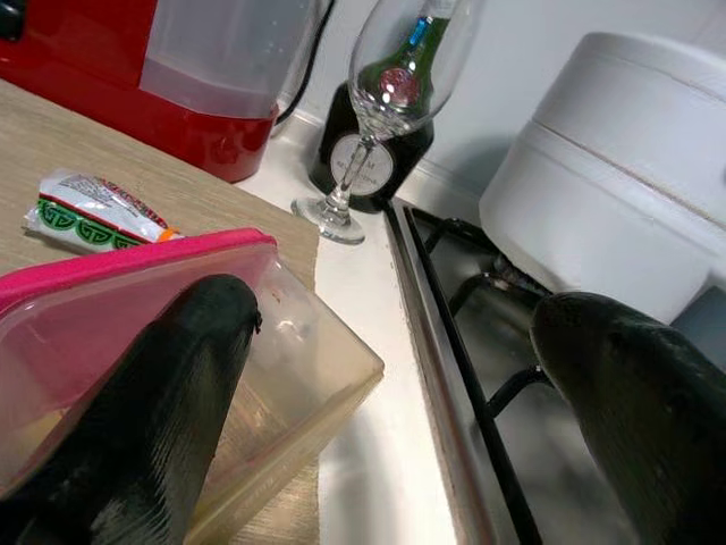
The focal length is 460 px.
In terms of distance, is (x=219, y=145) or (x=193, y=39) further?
(x=219, y=145)

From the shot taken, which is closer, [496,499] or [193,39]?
[496,499]

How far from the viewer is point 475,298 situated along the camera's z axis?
0.36 meters

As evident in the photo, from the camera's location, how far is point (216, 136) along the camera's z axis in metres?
0.31

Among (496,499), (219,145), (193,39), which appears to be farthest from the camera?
(219,145)

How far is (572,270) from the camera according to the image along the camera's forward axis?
32.2 cm

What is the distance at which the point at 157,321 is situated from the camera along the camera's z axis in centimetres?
7.3

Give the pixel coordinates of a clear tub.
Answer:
[284, 386]

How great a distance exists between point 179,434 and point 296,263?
0.22 meters

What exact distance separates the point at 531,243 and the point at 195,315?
304 millimetres

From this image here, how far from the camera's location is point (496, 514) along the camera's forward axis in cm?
17.8

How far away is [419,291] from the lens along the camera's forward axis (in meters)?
0.33

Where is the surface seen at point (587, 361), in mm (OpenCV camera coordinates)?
(41, 17, 81)

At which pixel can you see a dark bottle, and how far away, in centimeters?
(411,152), 41.2 centimeters

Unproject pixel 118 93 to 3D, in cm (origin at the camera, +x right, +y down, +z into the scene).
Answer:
(-14.8, -10.6, 27.8)

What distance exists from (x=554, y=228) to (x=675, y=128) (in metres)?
0.09

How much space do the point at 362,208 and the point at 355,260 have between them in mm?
103

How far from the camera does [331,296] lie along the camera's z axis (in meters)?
0.28

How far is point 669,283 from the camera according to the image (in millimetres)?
314
